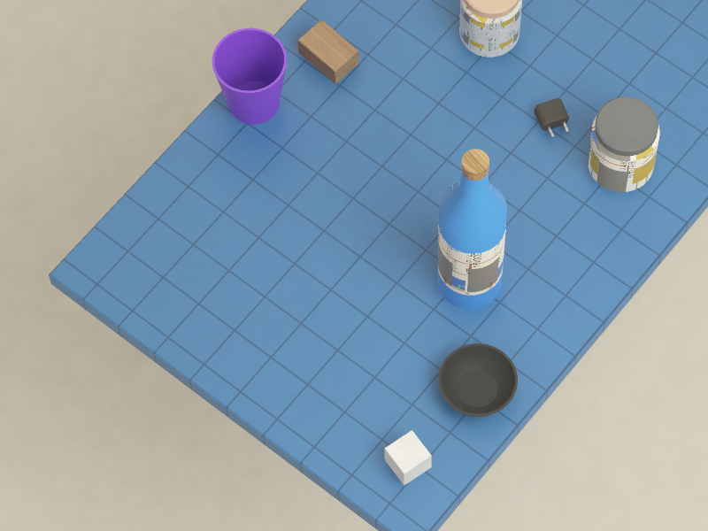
In the real scene, the block at (328, 51) and the spot at (572, 388) are separated by 0.9 metres, point to point.
The estimated distance from the plug at (551, 115) to the cup at (250, 73) is 0.4 metres.
The actual distance between the spot at (27, 364) and the spot at (501, 50) is close to 1.0 metres.
Looking through the camera, the cup at (250, 73) is about 3.2 metres away.
Measured in 3D, the distance from the spot at (482, 359) to the spot at (485, 11) is 0.4 metres.
